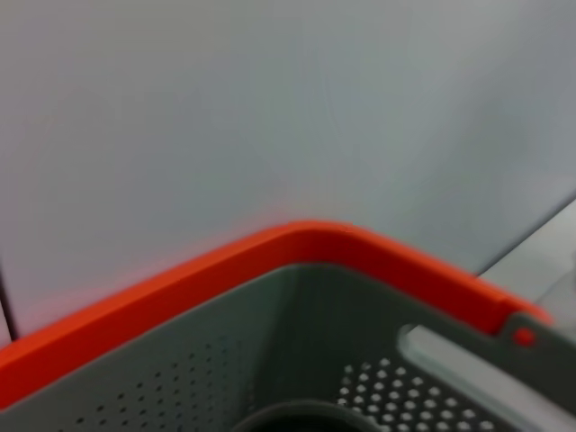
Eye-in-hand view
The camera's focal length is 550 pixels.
Prompt: For point column 142, row 134 and point column 284, row 116, whose distance to the camera is larger?
A) point column 142, row 134 B) point column 284, row 116
Response: B)

Prompt: Depth of point column 367, row 403 from the viewer?
A) 6.7 inches B) 13.1 inches
Response: B)

Prompt: Please determine how far apart point column 350, row 352 and point column 241, row 308 are.
A) 3.0 inches B) 5.1 inches
Response: A)

Prompt: How much is the distance from point column 142, row 134 to point column 406, row 409?
A) 8.4 inches B) 16.9 inches
Response: A)

Prompt: How far away does point column 406, row 409 sit from the point where this was shot?
A) 12.4 inches B) 6.6 inches C) 23.3 inches
Response: A)

